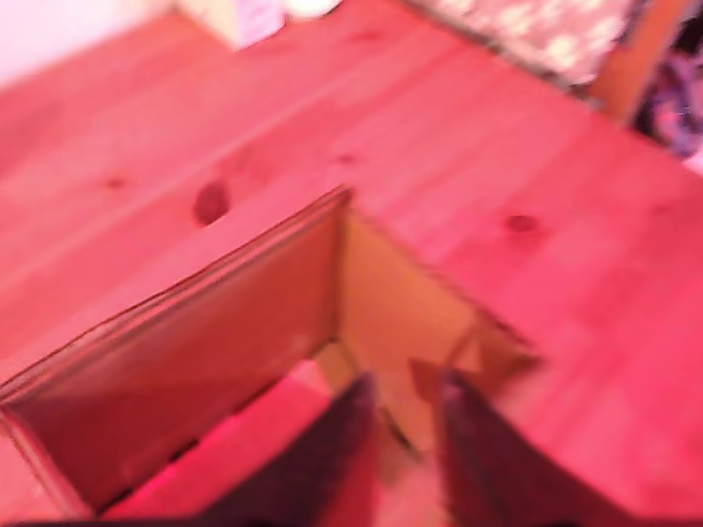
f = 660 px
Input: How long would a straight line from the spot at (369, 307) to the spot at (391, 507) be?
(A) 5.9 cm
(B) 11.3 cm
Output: B
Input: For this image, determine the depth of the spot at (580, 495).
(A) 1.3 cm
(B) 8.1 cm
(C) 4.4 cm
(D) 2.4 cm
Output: B
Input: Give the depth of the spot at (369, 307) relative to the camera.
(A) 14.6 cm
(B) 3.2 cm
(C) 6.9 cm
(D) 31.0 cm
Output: D
